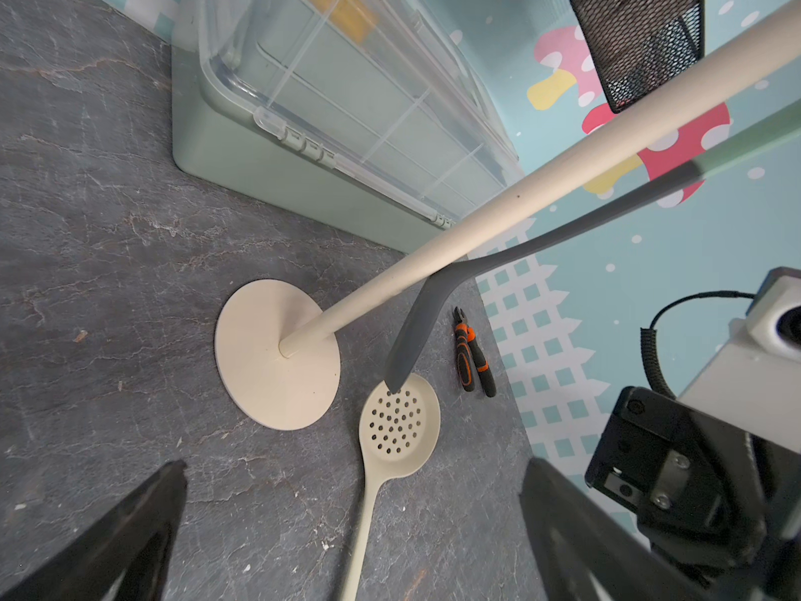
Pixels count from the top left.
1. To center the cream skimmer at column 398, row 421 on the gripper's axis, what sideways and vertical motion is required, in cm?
5.0 centimeters right; 20.0 centimeters down.
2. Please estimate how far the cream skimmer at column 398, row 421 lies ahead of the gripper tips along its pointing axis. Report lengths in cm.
21.0 centimeters.
